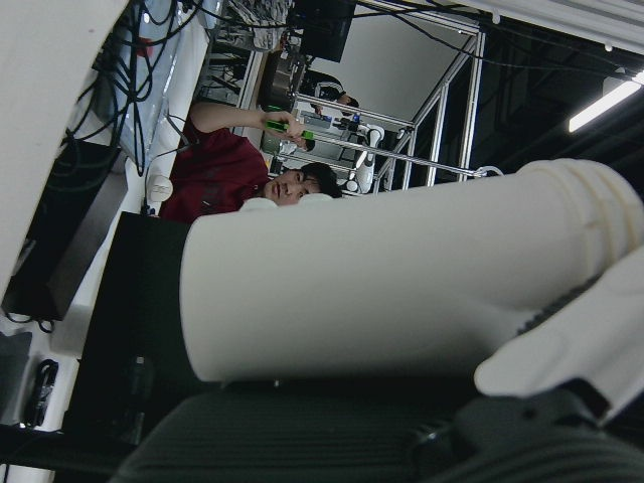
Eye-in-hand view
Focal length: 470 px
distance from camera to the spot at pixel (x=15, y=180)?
Approximately 38.9 cm.
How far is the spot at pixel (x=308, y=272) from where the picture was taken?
I'd say 12.0 cm.
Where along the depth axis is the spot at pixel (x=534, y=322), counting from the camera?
I'd estimate 11.4 cm.
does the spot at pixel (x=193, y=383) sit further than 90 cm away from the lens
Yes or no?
no
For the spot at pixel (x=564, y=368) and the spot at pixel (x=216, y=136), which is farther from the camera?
The spot at pixel (x=216, y=136), it's more distant.
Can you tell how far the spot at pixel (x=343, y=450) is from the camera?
About 9.5 cm.
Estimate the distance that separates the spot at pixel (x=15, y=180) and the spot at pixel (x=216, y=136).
Looks like 113.2 cm.
